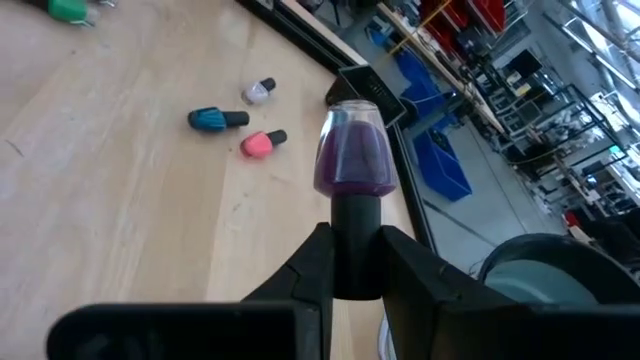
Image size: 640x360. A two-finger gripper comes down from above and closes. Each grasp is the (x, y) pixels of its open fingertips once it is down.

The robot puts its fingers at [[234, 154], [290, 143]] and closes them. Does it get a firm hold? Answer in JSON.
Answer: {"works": true}

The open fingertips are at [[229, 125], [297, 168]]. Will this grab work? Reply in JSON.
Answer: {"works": false, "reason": "blocked"}

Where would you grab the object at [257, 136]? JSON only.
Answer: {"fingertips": [[253, 129], [275, 164]]}

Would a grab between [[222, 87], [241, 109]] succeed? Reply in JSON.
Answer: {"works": false, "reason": "misses"}

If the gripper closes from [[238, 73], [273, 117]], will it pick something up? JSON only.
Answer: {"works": true}

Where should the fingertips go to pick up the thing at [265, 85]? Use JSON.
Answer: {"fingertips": [[247, 80], [271, 108]]}

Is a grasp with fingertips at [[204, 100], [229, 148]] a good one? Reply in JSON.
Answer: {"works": true}

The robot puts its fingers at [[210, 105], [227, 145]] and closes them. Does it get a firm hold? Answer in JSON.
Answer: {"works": true}

